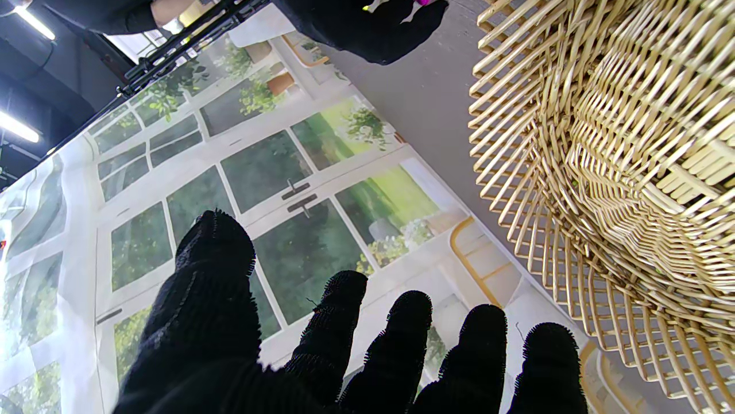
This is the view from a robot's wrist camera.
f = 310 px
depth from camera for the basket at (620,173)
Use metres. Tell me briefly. Depth: 0.209m.
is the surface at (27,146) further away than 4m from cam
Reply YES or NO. NO
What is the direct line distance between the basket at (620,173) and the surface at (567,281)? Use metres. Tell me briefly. About 0.108m apart.
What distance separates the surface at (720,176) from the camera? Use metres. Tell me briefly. Roughly 0.155m.
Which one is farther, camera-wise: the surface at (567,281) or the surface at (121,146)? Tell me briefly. The surface at (121,146) is the farther one.
